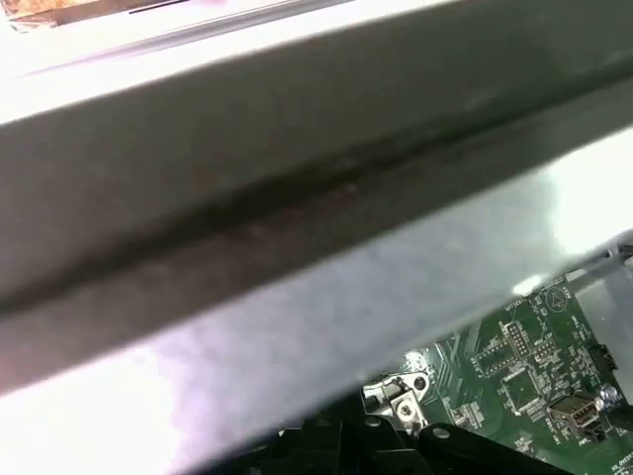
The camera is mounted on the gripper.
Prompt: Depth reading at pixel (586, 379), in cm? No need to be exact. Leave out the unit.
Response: 19

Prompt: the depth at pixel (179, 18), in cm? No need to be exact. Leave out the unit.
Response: 20

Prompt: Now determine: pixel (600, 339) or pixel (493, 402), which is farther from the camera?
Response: pixel (600, 339)

